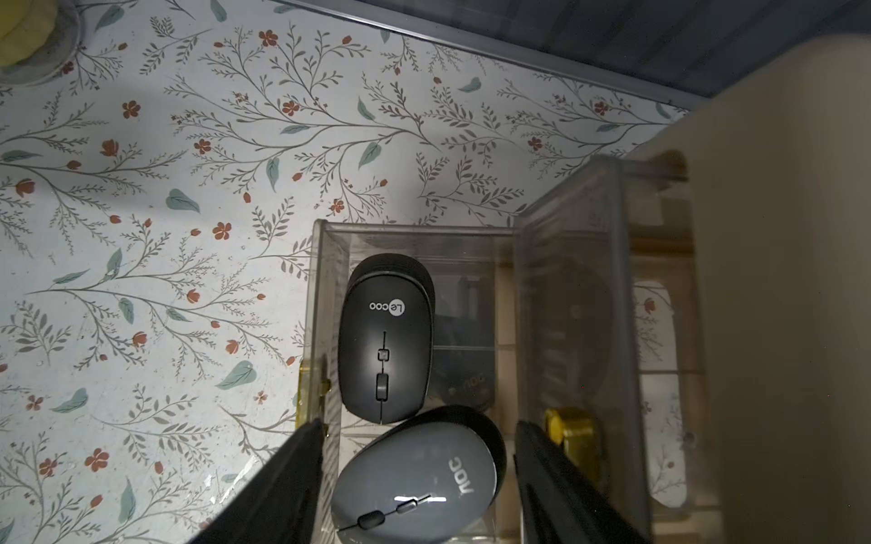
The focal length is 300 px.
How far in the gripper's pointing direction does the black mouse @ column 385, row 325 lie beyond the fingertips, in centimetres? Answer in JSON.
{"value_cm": 6.8}
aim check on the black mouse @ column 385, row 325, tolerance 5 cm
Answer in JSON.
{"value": true}
